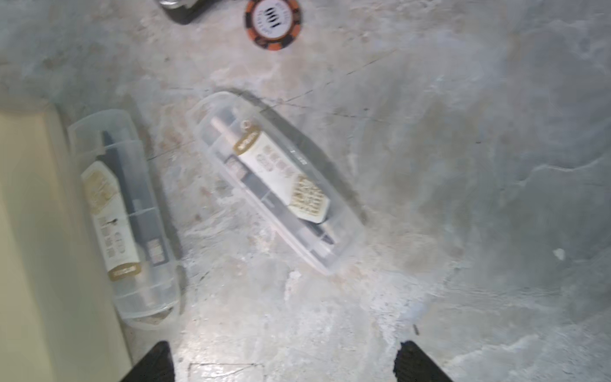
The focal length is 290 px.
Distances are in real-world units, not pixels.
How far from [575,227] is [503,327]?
0.087m

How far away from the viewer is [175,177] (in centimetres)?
20.1

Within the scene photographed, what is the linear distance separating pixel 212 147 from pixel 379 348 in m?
0.178

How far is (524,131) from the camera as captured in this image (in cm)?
23.4

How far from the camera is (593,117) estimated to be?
0.241 m

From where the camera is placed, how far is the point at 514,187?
0.232 metres

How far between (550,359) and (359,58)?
0.251 metres

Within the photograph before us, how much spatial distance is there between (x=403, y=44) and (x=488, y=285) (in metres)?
0.177

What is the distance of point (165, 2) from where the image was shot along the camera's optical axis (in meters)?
0.169

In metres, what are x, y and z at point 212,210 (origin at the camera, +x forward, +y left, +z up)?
(0.204, 0.067, -0.013)

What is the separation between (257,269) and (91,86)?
171mm

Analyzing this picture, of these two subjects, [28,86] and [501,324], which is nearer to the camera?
[28,86]

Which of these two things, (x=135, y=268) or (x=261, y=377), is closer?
(x=135, y=268)

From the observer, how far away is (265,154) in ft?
0.627

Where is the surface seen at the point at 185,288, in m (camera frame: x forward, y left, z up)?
(0.200, 0.086, -0.065)

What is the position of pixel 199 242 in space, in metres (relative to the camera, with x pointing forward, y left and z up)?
(0.202, 0.076, -0.034)

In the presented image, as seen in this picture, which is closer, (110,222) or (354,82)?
(110,222)

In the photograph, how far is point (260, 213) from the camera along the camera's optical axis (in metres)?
0.196

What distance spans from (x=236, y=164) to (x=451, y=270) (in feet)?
0.561

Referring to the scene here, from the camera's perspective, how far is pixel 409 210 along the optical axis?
0.730 feet

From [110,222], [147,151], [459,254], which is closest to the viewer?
[110,222]

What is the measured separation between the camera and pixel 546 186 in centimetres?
23.6

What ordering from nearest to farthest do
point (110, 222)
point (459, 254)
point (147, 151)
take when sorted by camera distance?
1. point (110, 222)
2. point (147, 151)
3. point (459, 254)
